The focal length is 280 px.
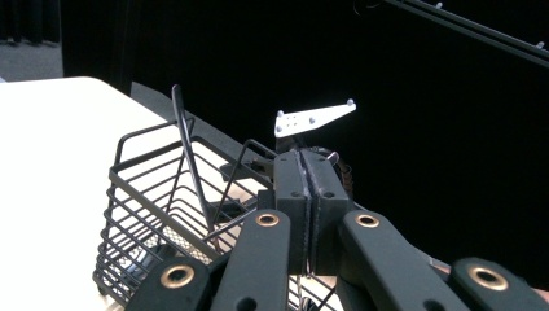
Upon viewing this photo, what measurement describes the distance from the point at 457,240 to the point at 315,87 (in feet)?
2.784

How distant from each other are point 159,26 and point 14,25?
46.35 inches

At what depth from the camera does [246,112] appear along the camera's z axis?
55.32 inches

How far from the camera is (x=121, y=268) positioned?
0.188 metres

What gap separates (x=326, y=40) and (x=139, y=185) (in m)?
0.985

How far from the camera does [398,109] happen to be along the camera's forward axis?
1067mm

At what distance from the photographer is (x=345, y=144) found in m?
1.215

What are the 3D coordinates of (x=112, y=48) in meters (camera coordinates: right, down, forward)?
(-0.824, -0.543, 1.414)

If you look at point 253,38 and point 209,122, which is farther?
point 209,122

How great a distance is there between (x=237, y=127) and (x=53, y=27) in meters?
1.708

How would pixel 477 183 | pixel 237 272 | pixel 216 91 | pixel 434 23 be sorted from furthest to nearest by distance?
1. pixel 216 91
2. pixel 477 183
3. pixel 434 23
4. pixel 237 272

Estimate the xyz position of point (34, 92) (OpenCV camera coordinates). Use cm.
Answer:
(-35.4, -9.3, 41.1)

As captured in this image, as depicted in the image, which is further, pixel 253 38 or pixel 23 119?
pixel 253 38

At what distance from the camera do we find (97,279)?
7.91 inches

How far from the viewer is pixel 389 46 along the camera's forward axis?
101.0cm

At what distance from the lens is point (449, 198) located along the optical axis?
3.560ft

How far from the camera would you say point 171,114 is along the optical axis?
1.606m

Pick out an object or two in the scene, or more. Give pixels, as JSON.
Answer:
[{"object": "thin basket wire", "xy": [227, 224]}]
